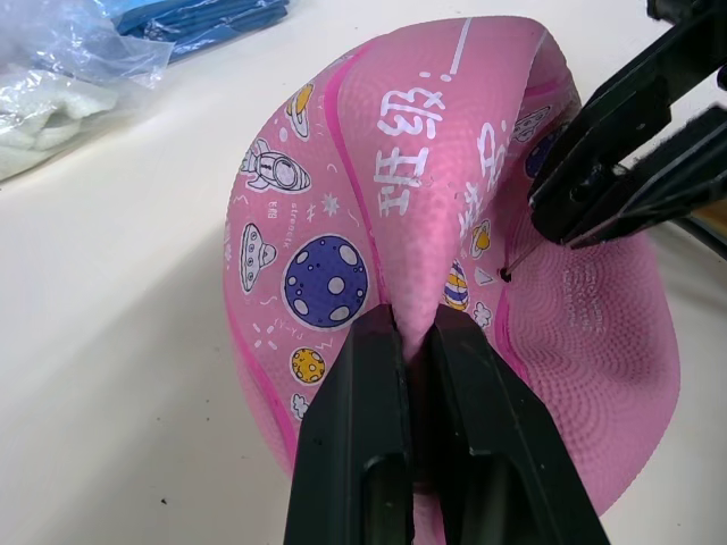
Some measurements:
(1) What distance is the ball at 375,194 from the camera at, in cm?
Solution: 8.6 centimetres
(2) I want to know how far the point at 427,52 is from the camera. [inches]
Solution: 3.7 inches
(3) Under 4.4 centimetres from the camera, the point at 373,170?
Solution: nope
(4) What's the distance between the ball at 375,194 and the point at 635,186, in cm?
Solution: 8.6 centimetres
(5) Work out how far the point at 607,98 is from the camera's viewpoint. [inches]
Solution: 5.3 inches
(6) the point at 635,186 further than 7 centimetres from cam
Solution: yep
